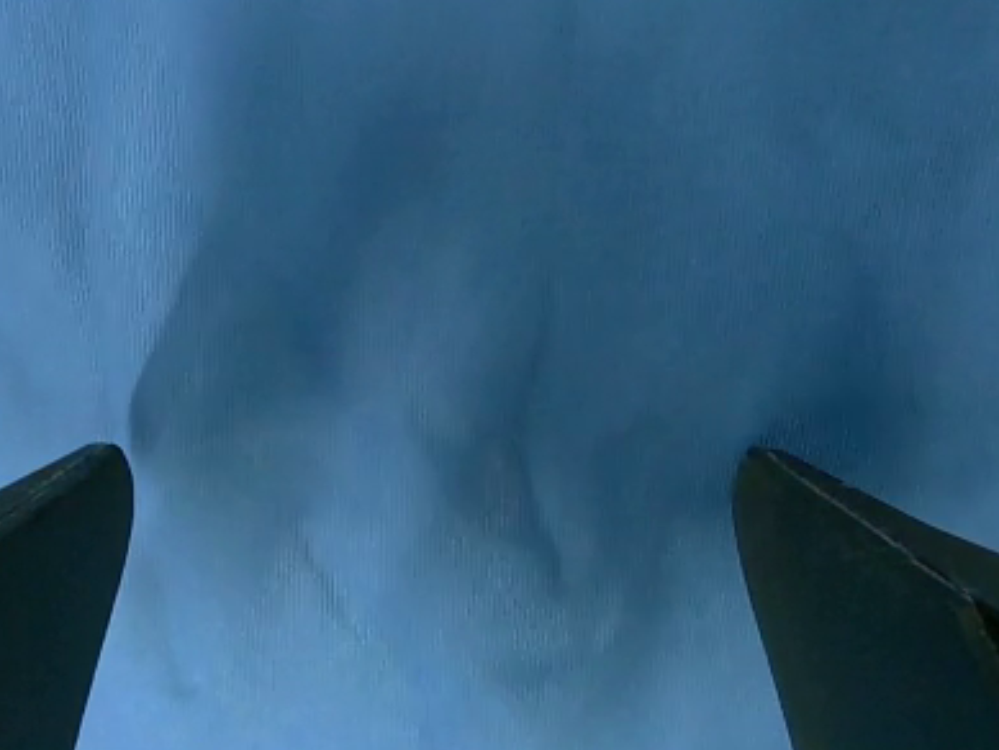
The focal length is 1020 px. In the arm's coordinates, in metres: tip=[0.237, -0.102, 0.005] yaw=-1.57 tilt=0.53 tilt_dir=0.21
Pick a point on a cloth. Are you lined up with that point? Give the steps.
Cloth: pixel (430, 127)
Where the gripper would land: (417, 444)
Offset right in the image ≈ 0.002 m
Offset up in the image ≈ 0.048 m
Image right, in the arm's axes = (cos(yaw), sin(yaw)) = (cos(-1.57), sin(-1.57)) = (0.001, -1.000)
Image up, in the arm's axes = (-sin(yaw), cos(yaw)) = (1.000, 0.001)
Move = offset right × image right + offset up × image up = 0.002 × (0.001, -1.000) + 0.048 × (1.000, 0.001) = (0.048, -0.002) m
New position = tip + move = (0.237, -0.102) + (0.048, -0.002) = (0.285, -0.104) m
Length of the move = √(0.048² + (-0.002)²) = 0.048 m
Lined up (within 0.02 m)? 0.048 ≥ 0.02, so no
